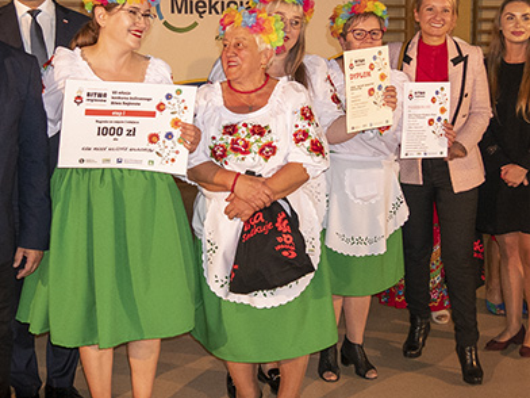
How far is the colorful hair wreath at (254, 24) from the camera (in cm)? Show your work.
Opposite edges: (219, 20), (284, 35)
True span ≈ 23.8 cm
Span in the image = sqrt((284 - 219)^2 + (35 - 20)^2) = 67 px
Focal length ≈ 850 px
Depth = focal length * true span / span in the image = 850 * 23.8 / 67 = 301.9 cm
